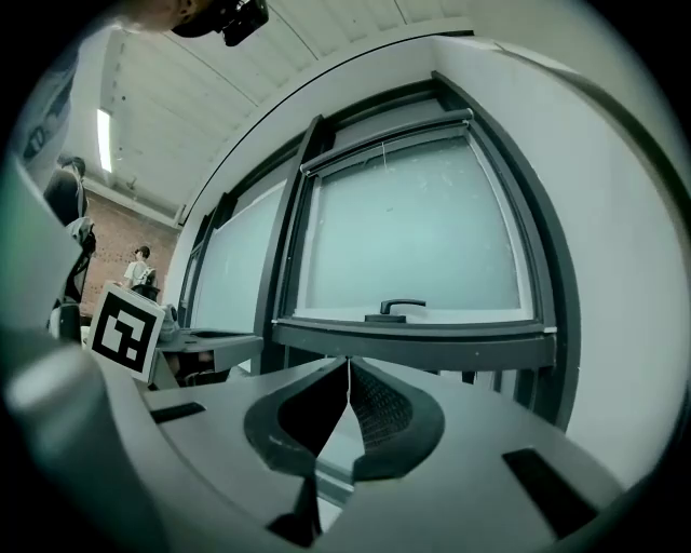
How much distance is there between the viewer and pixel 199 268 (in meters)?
1.481

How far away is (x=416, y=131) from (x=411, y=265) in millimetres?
554

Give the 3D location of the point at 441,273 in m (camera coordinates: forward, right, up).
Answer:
(0.425, 0.261, 0.010)

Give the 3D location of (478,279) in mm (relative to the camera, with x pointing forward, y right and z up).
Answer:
(372, 351, -5)

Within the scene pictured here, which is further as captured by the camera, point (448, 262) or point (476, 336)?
point (448, 262)

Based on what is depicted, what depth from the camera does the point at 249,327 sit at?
30.40 inches

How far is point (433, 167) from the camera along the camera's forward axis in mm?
513

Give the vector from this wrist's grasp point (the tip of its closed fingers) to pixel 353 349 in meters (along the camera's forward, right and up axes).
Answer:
(0.315, 0.021, -0.143)

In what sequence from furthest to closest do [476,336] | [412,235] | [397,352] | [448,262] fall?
1. [412,235]
2. [448,262]
3. [397,352]
4. [476,336]

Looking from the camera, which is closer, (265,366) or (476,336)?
(476,336)

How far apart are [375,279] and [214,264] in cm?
163.2

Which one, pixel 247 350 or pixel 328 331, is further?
pixel 328 331

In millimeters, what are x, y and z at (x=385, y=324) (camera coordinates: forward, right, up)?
(408, 97, -123)

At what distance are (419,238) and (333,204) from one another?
43.1 centimetres

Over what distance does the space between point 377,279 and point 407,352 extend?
242 millimetres

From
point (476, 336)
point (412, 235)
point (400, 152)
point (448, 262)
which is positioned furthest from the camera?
point (400, 152)

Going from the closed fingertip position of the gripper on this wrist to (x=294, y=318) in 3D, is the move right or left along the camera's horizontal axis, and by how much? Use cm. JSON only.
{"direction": "left", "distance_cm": 19.0}

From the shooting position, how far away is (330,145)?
3.294 ft

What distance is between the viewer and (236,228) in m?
1.234

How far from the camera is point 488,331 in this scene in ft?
0.908

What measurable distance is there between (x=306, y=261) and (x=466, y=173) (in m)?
0.711

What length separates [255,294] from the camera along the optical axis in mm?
812

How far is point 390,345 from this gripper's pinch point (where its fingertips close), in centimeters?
31.4

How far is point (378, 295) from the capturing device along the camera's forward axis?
0.502 m

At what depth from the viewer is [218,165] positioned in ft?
4.459

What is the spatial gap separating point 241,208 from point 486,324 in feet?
6.970

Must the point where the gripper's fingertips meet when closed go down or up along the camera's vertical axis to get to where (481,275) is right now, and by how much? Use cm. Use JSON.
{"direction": "up", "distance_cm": 5.7}
